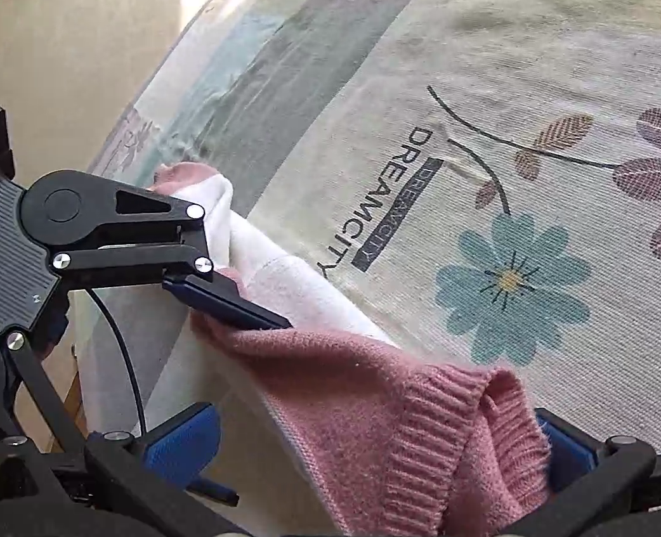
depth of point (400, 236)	0.218 m.
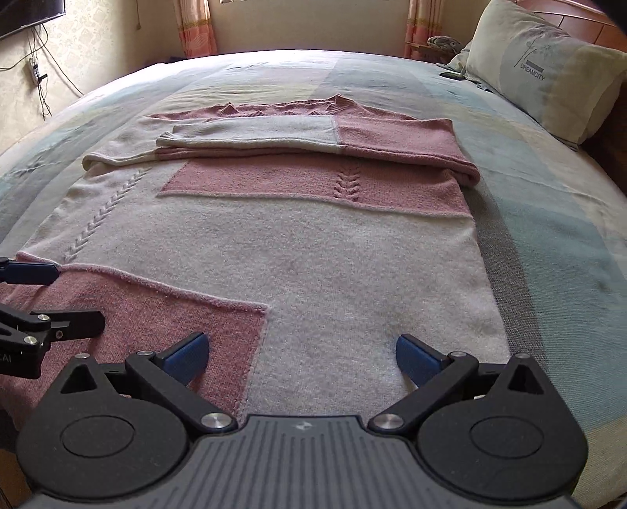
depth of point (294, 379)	0.135 m.
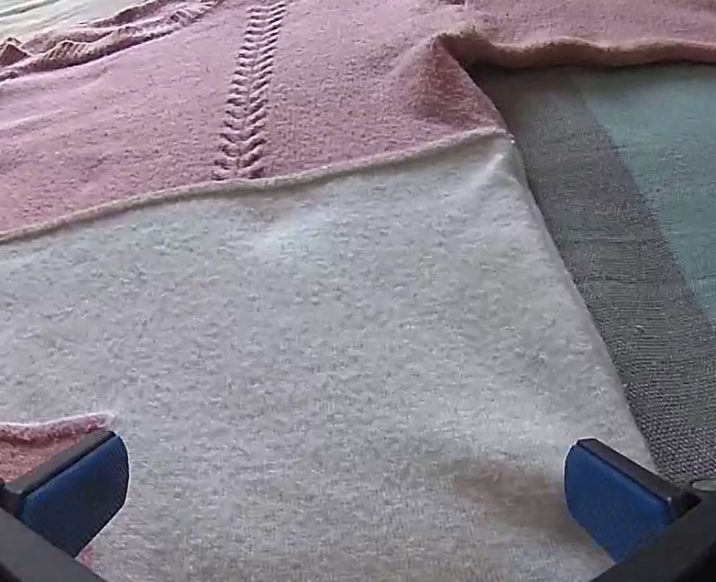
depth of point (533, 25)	0.325 m.
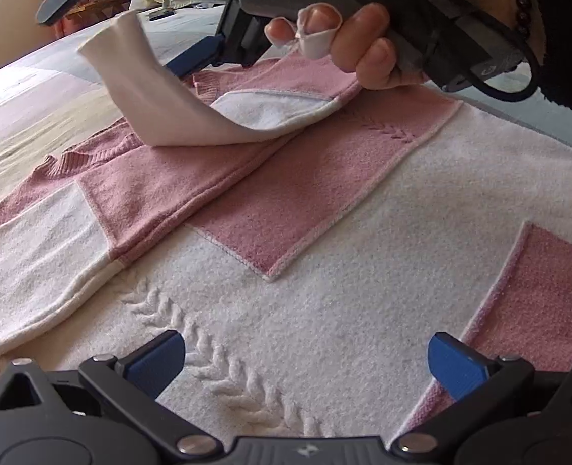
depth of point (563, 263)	0.183 m.
